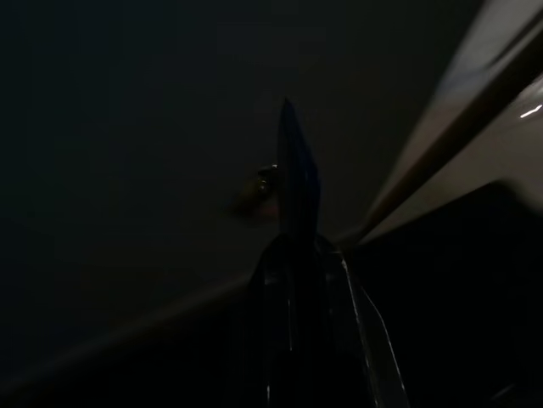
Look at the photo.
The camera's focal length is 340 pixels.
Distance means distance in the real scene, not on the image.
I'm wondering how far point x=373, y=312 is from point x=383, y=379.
1.4 cm
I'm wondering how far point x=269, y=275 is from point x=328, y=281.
1.5 cm
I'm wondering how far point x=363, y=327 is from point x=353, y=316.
0.3 cm
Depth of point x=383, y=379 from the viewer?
6.2 cm
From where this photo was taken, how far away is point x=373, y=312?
7.3 cm
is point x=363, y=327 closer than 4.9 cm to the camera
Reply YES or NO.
NO
